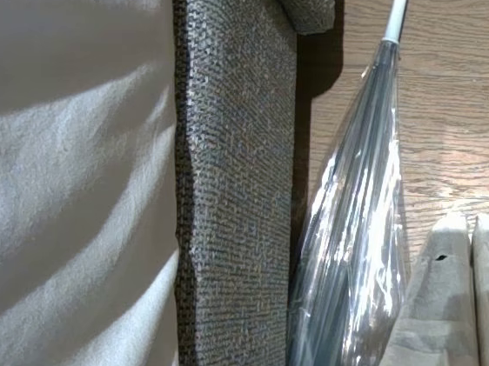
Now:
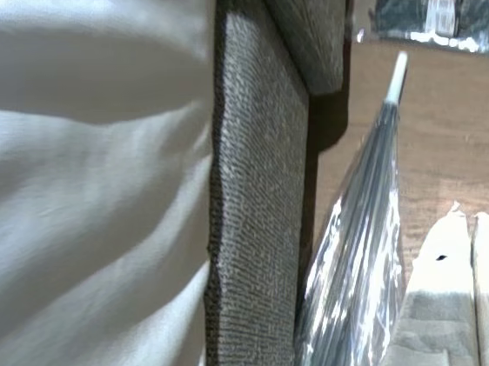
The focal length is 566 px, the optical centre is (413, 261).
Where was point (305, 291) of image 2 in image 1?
[301, 250]
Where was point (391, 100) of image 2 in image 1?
[390, 38]
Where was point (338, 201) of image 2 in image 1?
[334, 151]
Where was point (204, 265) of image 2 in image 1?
[171, 257]
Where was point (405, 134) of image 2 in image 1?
[407, 76]
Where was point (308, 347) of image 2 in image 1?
[305, 312]
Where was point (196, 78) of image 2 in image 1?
[145, 35]
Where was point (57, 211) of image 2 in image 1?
out of view
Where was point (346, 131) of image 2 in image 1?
[341, 74]
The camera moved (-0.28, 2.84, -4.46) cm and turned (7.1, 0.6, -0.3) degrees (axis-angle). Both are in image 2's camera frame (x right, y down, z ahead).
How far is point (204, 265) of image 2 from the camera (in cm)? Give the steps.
Same point in image 1: (171, 257)
Lens distortion: small
Without the rotation = (171, 257) rotated by (-7.1, -0.6, 0.3) degrees = (162, 326)
Shift in y = 326 - 265 = 61 px
Pixels from centre = 326 - 261 = 65 px
Depth = (focal length * move down - pixels from centre * move ahead) / shift = (566 * 2.84 - 65 * (-4.46)) / 61 = (1607.44 - (-289.9)) / 61 = 1897.34 / 61 = 31.1 cm
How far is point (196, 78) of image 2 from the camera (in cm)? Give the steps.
Same point in image 1: (145, 35)
Lens distortion: small
Without the rotation = (145, 35) rotated by (-7.1, -0.6, 0.3) degrees = (150, 111)
Shift in x = 150 - 196 = -46 px
Pixels from centre = 150 - 413 = -263 px
Depth = (focal length * move right - pixels from centre * move ahead) / shift = (566 * (-0.28) - (-263) * (-4.46)) / (-46) = (-158.48 - 1172.98) / (-46) = -1331.46 / (-46) = 28.9 cm
